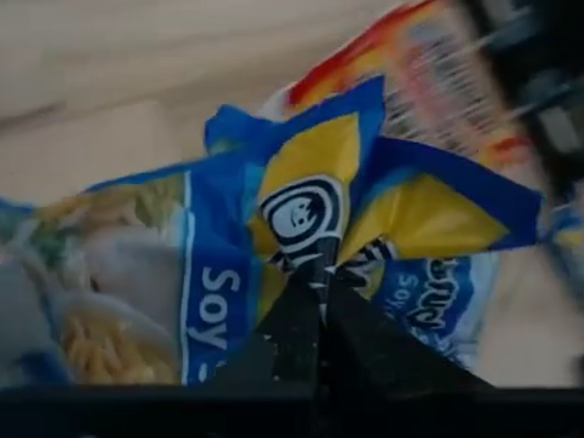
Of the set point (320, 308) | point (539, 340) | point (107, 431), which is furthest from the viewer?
point (539, 340)

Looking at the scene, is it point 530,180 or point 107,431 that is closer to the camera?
point 107,431

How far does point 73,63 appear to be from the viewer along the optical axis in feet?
0.823

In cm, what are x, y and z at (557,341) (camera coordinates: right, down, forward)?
(31.8, 14.7, 56.1)

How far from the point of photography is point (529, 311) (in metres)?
0.535

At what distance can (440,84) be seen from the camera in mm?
302

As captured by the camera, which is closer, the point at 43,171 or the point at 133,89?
the point at 43,171

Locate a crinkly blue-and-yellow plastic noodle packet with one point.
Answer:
[301,227]

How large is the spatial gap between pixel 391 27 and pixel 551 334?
451mm

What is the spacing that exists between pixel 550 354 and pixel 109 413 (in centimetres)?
61.1

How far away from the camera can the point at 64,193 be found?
0.229 meters

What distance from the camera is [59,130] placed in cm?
23.6

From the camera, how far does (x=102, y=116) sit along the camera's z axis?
25.4cm

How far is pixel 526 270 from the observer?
0.559 m

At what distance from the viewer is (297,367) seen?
0.064 meters

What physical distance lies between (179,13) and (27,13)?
10.0cm

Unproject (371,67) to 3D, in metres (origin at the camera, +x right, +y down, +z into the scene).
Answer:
(0.044, -0.083, 0.256)

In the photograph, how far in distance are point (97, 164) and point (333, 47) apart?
0.853 ft
